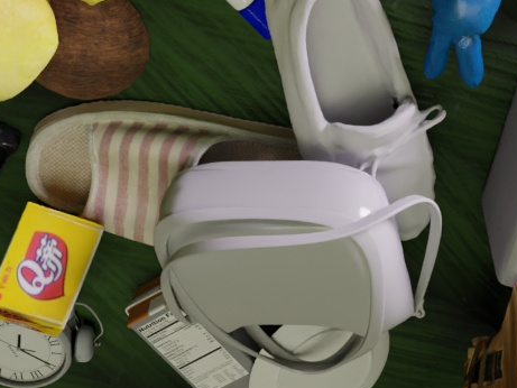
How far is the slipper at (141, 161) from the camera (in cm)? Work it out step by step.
Opposite edges: (53, 112), (295, 159)
Actual size parallel to the image plane ≈ 19.3 cm
Size in pixels = √((295 - 53)² + (159 - 112)²) = 247 px
Focal length ≈ 1030 px
Depth = focal length · actual size / size in pixels = 1030 · 19.3 / 247 = 80.5 cm
